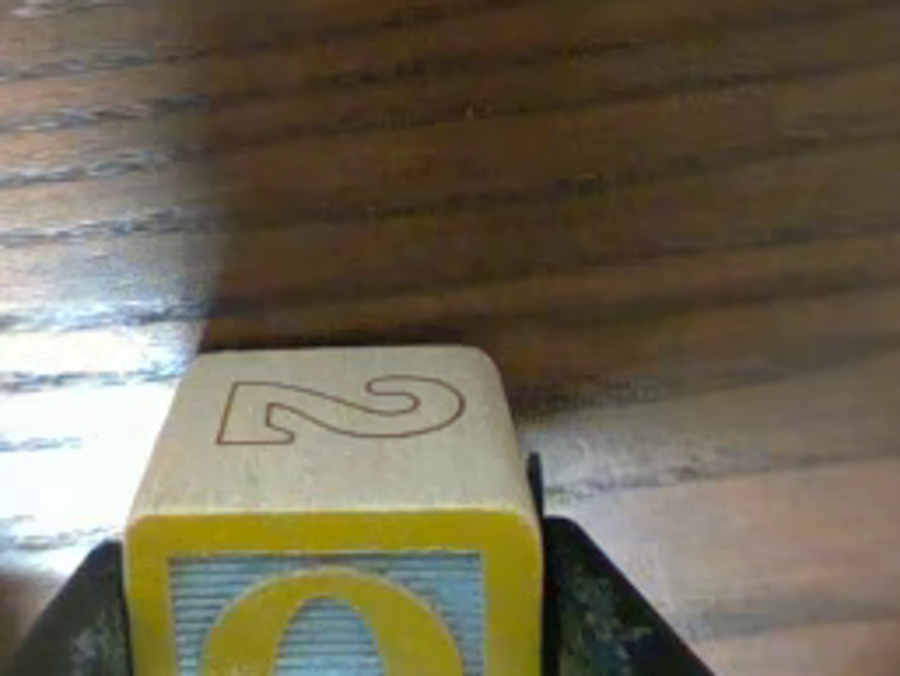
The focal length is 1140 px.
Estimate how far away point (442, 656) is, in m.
0.082
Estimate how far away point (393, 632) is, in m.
0.082
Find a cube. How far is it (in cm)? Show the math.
Pixel: (334, 523)
Edges: (131, 598), (541, 598)
Size in the image = 541 - 131 = 410 px
Actual size ≈ 2.9 cm
Distance = focal length × actual size / size in the image = 1140 × 2.9 / 410 = 8.1 cm
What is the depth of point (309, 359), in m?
0.106
